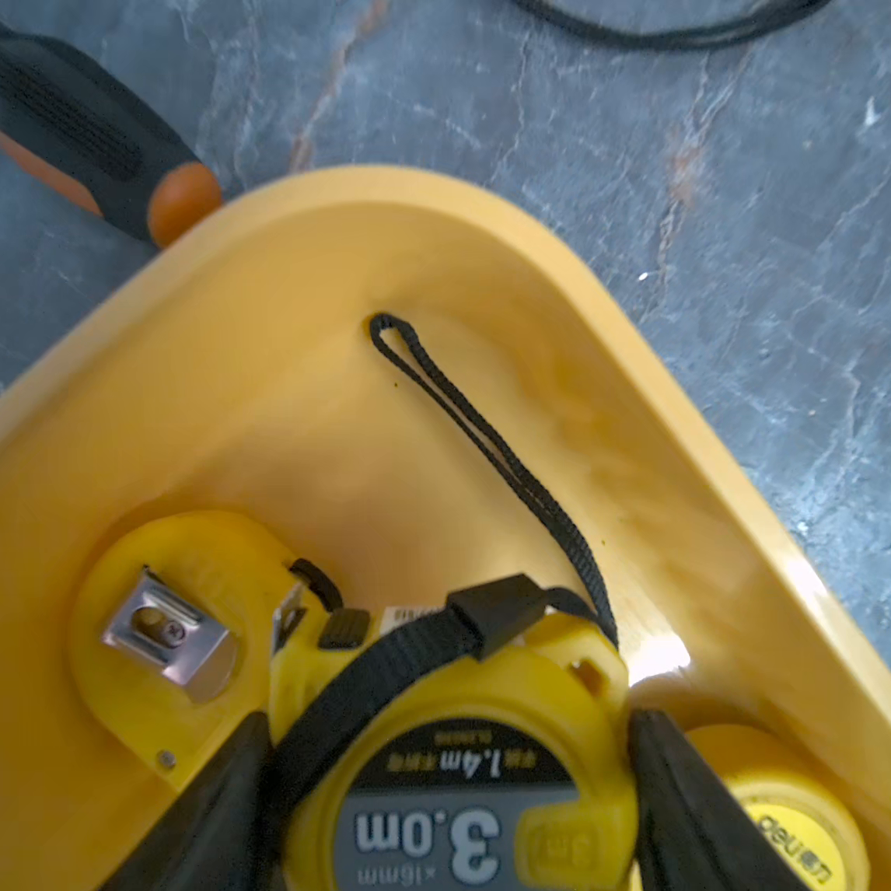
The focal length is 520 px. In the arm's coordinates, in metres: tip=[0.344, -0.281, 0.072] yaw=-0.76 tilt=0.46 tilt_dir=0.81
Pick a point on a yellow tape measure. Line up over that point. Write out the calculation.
Yellow tape measure: at (464, 814)
Where the gripper would land: (450, 747)
Gap right in the image ≈ 0.002 m
Gap up in the image ≈ 0.002 m
Image right, in the arm's axes = (cos(yaw), sin(yaw)) = (cos(-0.76), sin(-0.76)) = (0.725, -0.689)
Image up, in the arm's axes = (-sin(yaw), cos(yaw)) = (0.689, 0.725)
Move = gap right · image right + gap up · image up = 0.002 · (0.725, -0.689) + 0.002 · (0.689, 0.725) = (0.003, 0.000) m
Target = tip + move = (0.344, -0.281) + (0.003, 0.000) = (0.347, -0.281) m
Distance to move = √(0.003² + 0.000²) = 0.003 m
Lined up to begin with (within 0.02 m)? 0.003 < 0.02, so yes
